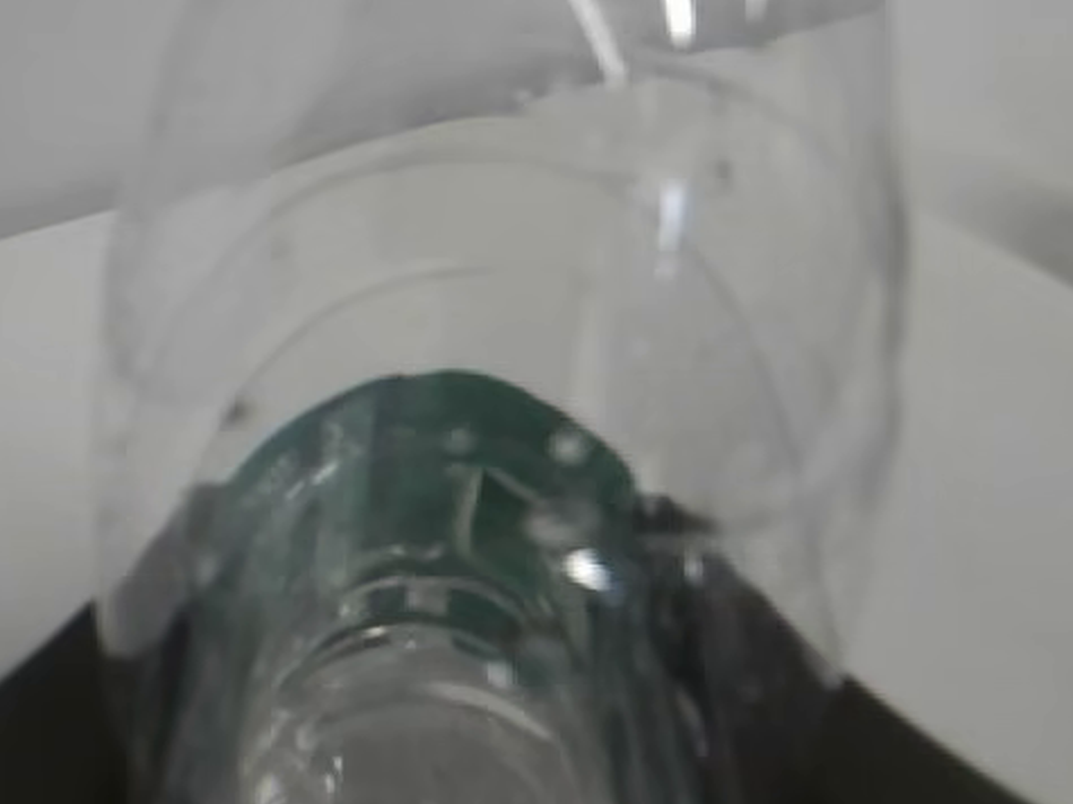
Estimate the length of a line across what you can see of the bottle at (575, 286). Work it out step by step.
Actual size ~ 21.9 cm
Endpoints: (109, 286), (900, 286)
Apparent size = 900 - 109 = 791 px
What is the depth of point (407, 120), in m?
0.347
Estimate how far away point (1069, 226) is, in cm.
37.2
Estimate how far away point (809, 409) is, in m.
0.266
